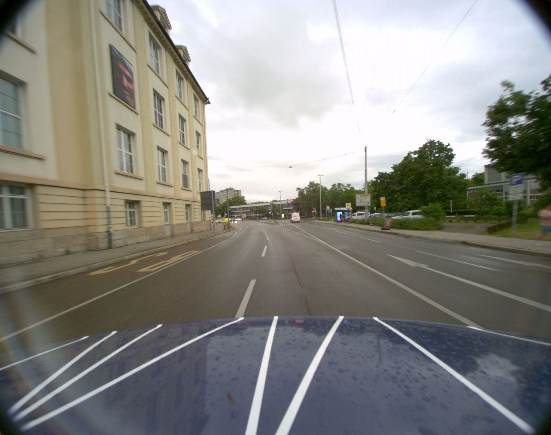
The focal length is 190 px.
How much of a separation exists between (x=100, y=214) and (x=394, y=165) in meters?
64.8

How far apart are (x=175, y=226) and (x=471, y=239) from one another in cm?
2140

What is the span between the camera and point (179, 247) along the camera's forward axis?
12.9m

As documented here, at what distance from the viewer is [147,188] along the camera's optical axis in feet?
48.1

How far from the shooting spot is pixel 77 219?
10.0 m

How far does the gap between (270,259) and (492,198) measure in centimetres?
4998

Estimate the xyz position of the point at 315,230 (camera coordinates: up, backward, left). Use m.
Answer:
(-1.23, -22.74, -4.56)

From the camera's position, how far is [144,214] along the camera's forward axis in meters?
14.1

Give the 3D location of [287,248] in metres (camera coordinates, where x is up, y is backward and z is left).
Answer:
(-1.52, -10.32, -0.57)

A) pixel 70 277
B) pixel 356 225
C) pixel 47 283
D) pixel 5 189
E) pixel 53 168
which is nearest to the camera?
pixel 47 283

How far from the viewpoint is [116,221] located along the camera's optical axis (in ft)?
38.5

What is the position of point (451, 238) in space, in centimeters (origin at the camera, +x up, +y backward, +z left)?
(-109, -1125, -1017)

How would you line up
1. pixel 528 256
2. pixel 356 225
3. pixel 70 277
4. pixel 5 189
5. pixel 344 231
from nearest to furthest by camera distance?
pixel 70 277 < pixel 528 256 < pixel 5 189 < pixel 344 231 < pixel 356 225

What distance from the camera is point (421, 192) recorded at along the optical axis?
155ft

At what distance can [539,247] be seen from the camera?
25.4 feet

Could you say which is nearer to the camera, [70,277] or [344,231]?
[70,277]

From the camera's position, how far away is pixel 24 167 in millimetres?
8146

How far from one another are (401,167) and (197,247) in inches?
2119

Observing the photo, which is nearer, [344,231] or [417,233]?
[417,233]

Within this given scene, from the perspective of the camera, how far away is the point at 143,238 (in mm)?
13794

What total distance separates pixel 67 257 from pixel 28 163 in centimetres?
437

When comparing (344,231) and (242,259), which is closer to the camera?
(242,259)

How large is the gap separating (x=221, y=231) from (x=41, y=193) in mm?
16484
